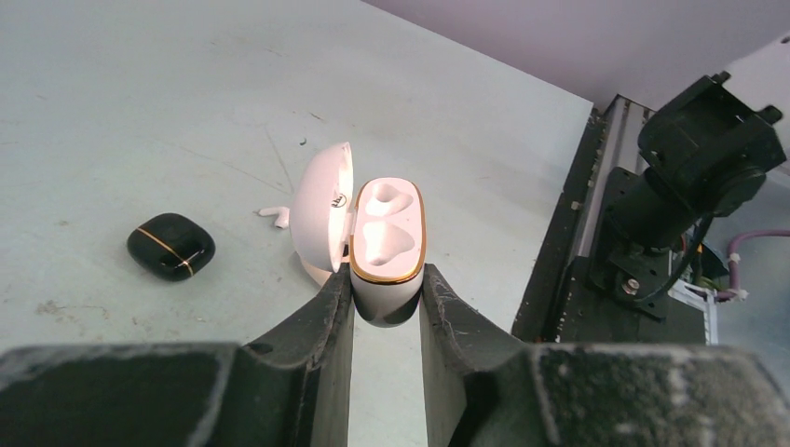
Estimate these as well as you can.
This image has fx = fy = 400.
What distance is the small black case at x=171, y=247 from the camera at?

approx. 268mm

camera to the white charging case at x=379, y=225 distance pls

approx. 125mm

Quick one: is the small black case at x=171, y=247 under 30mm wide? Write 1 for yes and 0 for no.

0

